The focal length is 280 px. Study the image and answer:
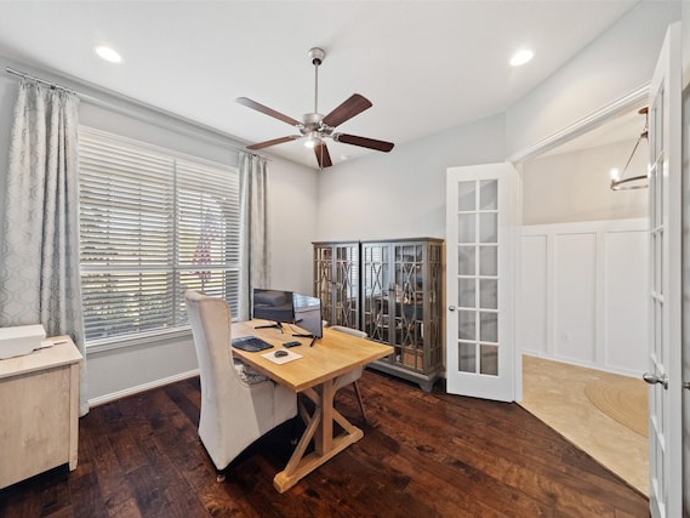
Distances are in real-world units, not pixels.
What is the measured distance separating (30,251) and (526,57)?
155 inches

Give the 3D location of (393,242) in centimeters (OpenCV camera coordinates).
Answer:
(54, -19, 311)

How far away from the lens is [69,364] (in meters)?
1.72

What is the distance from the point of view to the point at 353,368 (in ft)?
5.67

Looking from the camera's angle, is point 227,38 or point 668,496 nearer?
point 668,496

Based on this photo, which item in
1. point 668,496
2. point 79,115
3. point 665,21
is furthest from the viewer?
point 79,115

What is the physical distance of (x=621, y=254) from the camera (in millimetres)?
3213

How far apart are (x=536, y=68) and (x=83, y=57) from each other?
3.43m

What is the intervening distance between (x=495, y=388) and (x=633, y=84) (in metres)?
2.49

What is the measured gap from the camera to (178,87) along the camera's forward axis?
2.40 m

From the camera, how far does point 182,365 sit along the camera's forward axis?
304 cm

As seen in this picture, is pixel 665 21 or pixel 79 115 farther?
pixel 79 115

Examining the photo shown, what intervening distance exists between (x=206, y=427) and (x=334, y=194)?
3387 millimetres

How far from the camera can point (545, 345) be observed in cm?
373

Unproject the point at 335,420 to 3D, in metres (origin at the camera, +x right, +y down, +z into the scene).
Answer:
(-0.08, 1.23, 2.10)

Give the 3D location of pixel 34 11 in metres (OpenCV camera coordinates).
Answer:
(-1.89, -1.50, 1.65)

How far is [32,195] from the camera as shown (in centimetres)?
207

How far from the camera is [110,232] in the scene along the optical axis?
101 inches

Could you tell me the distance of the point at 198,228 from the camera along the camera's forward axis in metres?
3.17

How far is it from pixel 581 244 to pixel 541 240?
41cm

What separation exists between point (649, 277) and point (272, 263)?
355cm

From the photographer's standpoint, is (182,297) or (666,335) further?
(182,297)

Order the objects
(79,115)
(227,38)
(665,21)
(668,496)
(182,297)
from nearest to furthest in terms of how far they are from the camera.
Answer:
(668,496)
(665,21)
(227,38)
(79,115)
(182,297)
